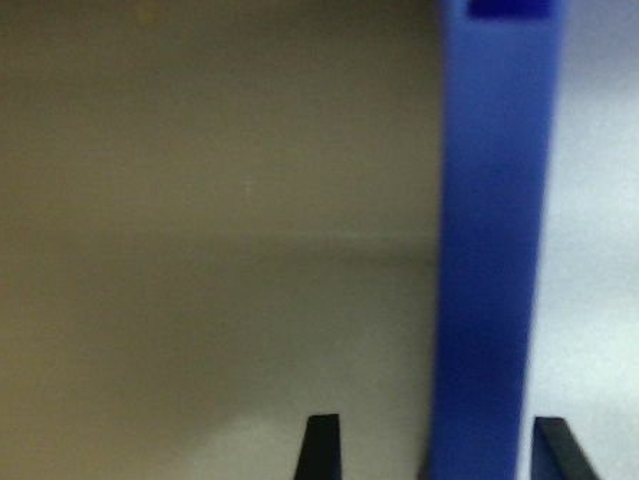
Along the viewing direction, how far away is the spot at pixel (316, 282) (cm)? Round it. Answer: 22 cm.
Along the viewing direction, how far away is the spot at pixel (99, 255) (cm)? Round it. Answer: 23 cm.
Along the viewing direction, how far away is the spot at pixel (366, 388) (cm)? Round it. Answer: 22 cm.
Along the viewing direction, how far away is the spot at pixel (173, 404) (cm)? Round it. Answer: 24 cm.
